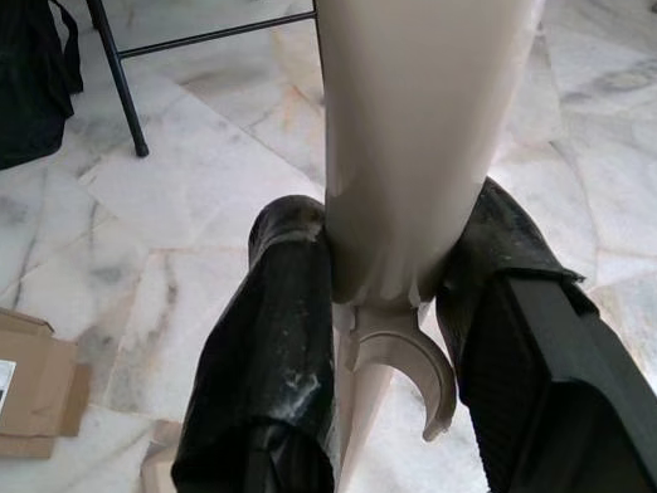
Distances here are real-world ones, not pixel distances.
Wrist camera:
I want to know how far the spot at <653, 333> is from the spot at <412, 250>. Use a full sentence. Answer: The vector from the spot at <653, 333> to the spot at <412, 250> has a length of 972 millimetres.
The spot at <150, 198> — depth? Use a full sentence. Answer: The picture puts the spot at <150, 198> at a depth of 899 millimetres.
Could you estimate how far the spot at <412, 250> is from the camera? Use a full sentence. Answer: The camera sees the spot at <412, 250> at a depth of 73 millimetres.
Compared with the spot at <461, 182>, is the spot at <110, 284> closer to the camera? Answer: No.
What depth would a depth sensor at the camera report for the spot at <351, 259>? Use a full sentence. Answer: The spot at <351, 259> is at a depth of 78 millimetres.
